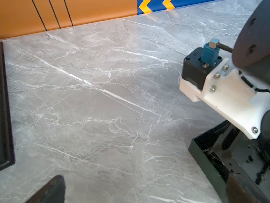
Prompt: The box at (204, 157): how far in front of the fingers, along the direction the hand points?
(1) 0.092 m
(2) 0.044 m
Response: 1

